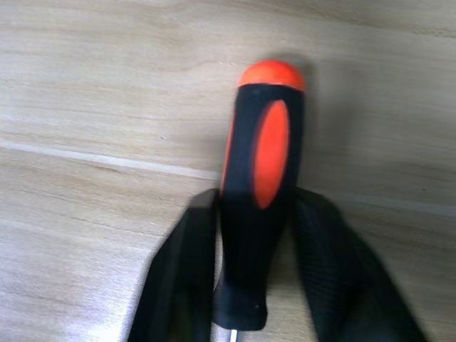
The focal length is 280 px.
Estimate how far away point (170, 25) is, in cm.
11.8
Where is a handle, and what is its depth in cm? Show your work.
Pixel: (263, 146)
Edge pixels: (221, 190), (290, 199)
Apparent size = √((290 − 221)² + (199 − 190)²) = 70 px
Physical size ≈ 2.3 cm
Depth = focal length × physical size ÷ apparent size = 280 × 2.3 ÷ 70 = 9.2 cm
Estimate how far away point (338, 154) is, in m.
0.11
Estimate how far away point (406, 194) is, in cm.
10.4
